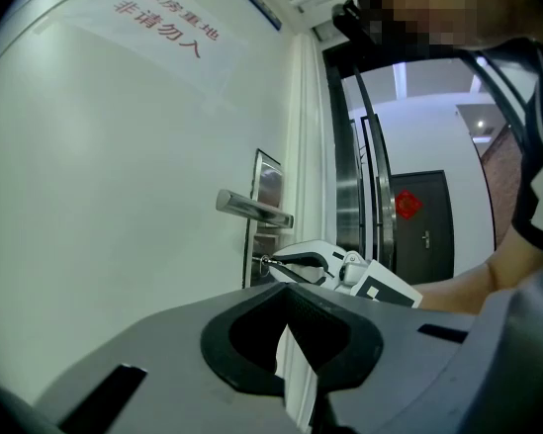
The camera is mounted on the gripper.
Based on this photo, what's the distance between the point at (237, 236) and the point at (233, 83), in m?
around 0.275 m

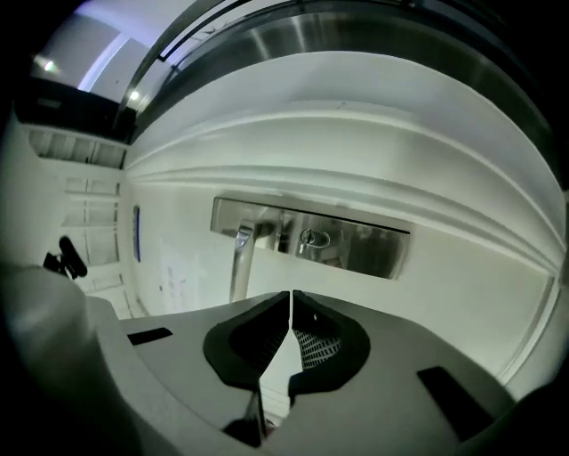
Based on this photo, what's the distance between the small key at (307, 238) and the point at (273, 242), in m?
around 0.053 m

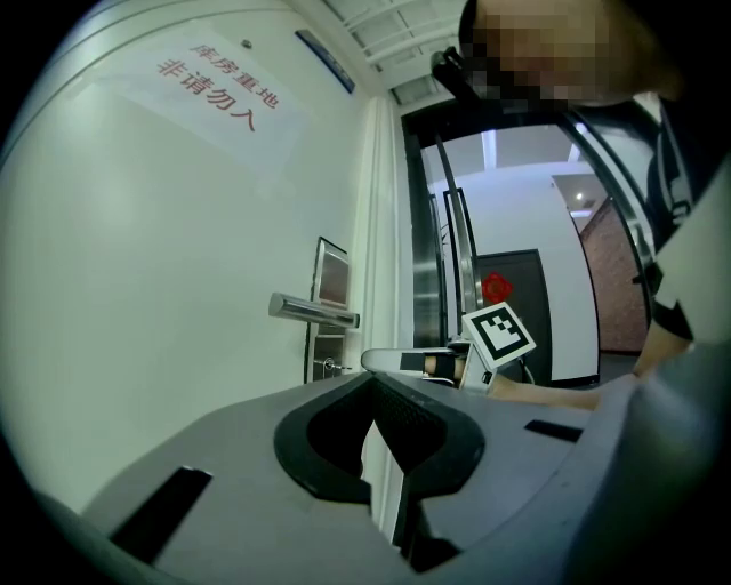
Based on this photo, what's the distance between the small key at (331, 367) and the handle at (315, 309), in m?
around 0.131 m

